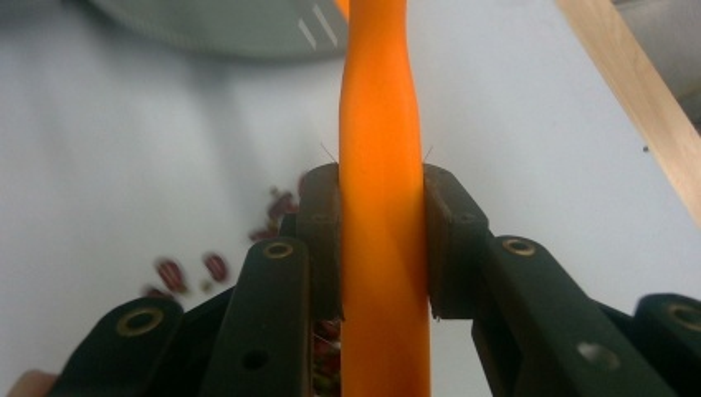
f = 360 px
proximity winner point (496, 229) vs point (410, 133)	point (410, 133)
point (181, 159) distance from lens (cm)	18.8
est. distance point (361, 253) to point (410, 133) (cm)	3.1
